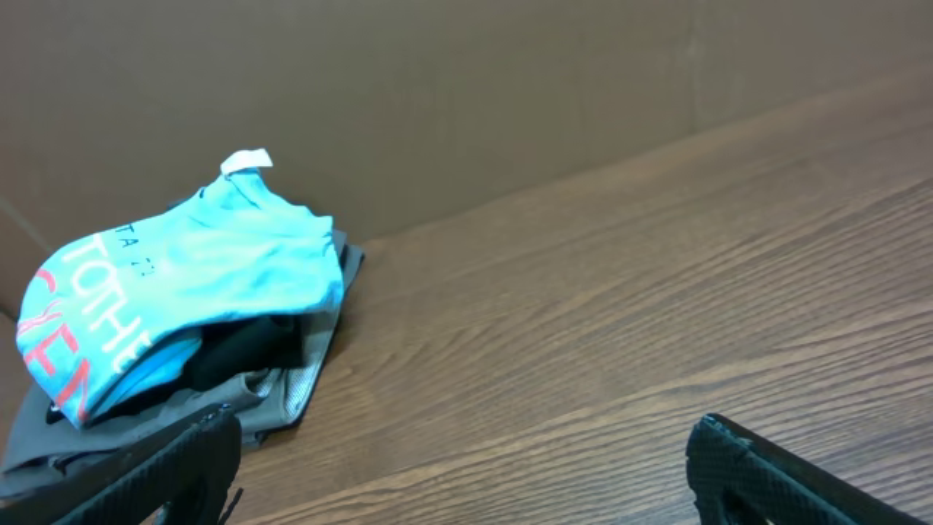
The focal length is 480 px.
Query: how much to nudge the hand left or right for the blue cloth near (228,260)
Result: Left by 7.7 in
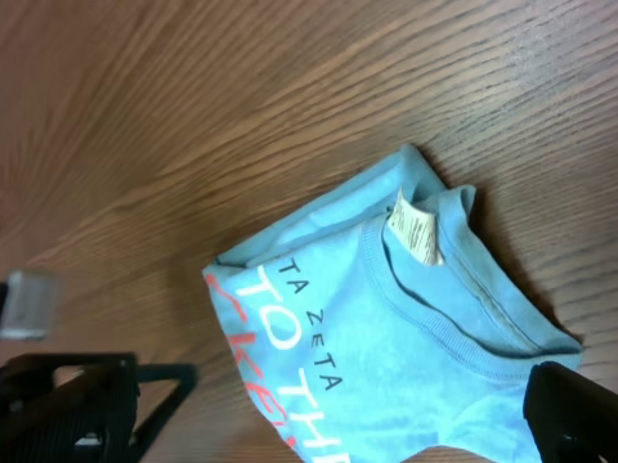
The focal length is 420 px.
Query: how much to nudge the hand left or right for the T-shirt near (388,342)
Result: Right by 1.4 in
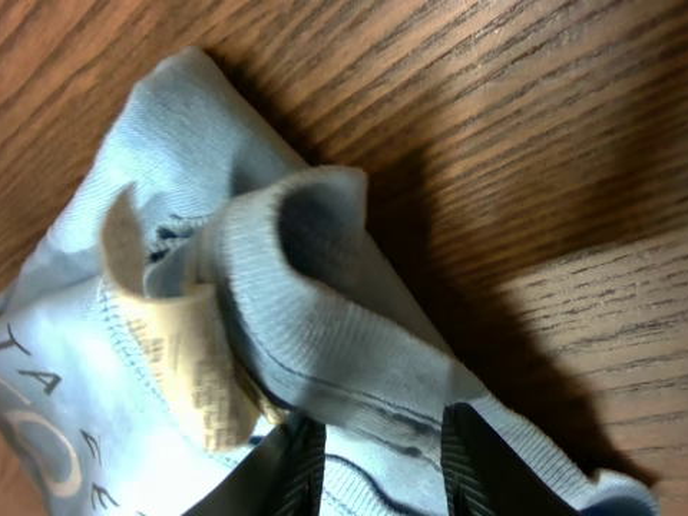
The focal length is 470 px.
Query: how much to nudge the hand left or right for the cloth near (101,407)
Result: Left by 3.4 in
